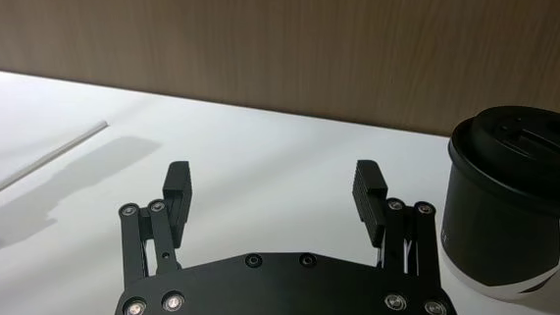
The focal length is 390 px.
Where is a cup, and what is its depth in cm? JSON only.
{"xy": [506, 192], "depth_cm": 19.9}
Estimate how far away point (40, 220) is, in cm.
31.9
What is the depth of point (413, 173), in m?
0.358
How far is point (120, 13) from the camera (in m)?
0.454
